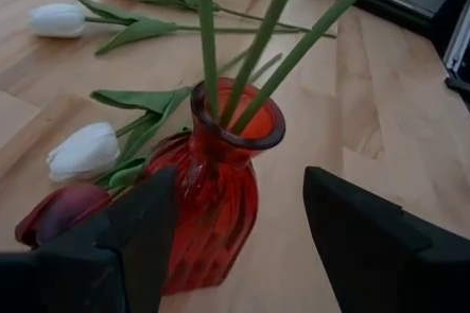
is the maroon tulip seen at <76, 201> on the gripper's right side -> No
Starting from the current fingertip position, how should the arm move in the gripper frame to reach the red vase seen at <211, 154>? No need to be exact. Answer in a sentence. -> Expressed in the hand's own frame, the displacement to the red vase seen at <211, 154> is 10 millimetres left, 1 millimetre up and 21 millimetres forward.
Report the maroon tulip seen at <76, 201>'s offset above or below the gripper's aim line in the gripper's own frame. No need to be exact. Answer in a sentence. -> In gripper coordinates, the vertical delta from the gripper's pointing axis to the maroon tulip seen at <76, 201> is 37 millimetres down.
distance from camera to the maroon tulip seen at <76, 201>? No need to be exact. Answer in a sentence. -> From the lens, the maroon tulip seen at <76, 201> is about 168 millimetres away.
